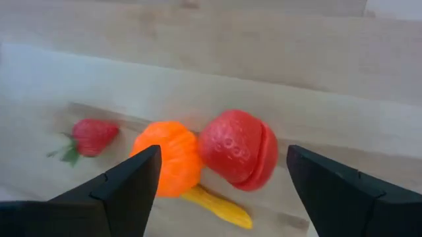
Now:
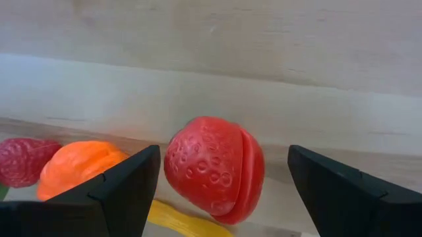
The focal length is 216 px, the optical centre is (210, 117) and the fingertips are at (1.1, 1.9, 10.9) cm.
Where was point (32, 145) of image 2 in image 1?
[99, 125]
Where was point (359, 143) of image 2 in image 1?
[363, 143]
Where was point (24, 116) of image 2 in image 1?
[94, 103]
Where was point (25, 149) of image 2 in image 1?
[95, 127]
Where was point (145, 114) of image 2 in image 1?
[188, 106]
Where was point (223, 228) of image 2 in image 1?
[243, 210]
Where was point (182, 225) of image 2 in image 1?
[211, 204]
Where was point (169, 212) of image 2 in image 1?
[202, 194]
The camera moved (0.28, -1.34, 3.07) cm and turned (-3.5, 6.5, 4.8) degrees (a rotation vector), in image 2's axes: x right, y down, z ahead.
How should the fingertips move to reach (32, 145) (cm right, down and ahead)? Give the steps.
In image 1: (99, 125)
Lens distortion: small
Without the rotation = (99, 125) rotated by (3.5, -6.5, -4.8) degrees = (67, 123)
Parallax in x = 67 - 32 = 35 px
Pixels from centre = 67 - 210 = -143 px
Depth = (focal length * move right - pixels from centre * move ahead) / parallax = (216 * 0.28 - (-143) * 3.07) / 35 = (60.48 - (-439.01)) / 35 = 499.49 / 35 = 14.3 cm
Right of the camera: about -12.0 cm
Down from the camera: about 1.9 cm
From the fingertips = (right, down, depth) - fingertips = (-12.0, 1.9, 14.3) - (1.1, 1.9, 10.9) = (-13.1, 0.0, 3.4) cm
Would closing now pinch that exact spot? no
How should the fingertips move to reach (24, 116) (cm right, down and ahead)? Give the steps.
In image 1: (94, 103)
Lens distortion: small
Without the rotation = (94, 103) rotated by (3.5, -6.5, -4.8) degrees = (58, 100)
Parallax in x = 58 - 24 = 34 px
Pixels from centre = 58 - 210 = -152 px
Depth = (focal length * move right - pixels from centre * move ahead) / parallax = (216 * 0.28 - (-152) * 3.07) / 34 = (60.48 - (-466.64)) / 34 = 527.12 / 34 = 15.5 cm
Right of the camera: about -13.6 cm
Down from the camera: about -0.1 cm
From the fingertips = (right, down, depth) - fingertips = (-13.6, -0.1, 15.5) - (1.1, 1.9, 10.9) = (-14.7, -2.0, 4.6) cm
Would closing now pinch that exact spot? no
